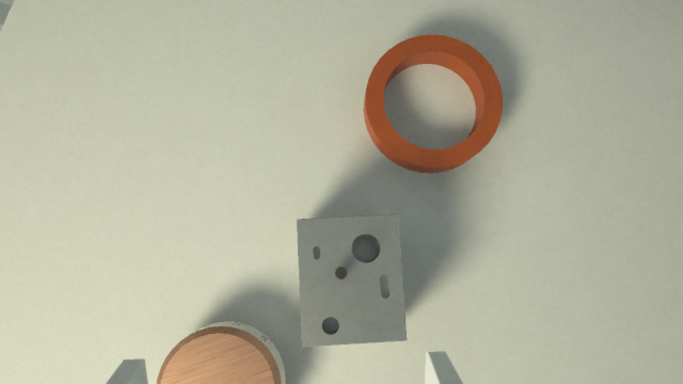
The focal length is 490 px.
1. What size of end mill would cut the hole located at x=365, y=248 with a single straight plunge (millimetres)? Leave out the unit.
18
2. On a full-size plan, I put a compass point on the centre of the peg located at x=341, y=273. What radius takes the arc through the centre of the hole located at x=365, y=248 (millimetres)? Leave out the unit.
22
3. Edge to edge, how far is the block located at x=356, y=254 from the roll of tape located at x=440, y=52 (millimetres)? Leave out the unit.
43
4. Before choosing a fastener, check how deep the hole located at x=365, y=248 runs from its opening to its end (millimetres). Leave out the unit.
29
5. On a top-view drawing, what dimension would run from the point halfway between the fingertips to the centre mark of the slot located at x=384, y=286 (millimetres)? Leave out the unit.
48
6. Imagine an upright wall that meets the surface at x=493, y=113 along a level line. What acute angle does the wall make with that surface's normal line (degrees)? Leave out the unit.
0
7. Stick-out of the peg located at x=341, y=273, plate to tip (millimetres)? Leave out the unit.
22
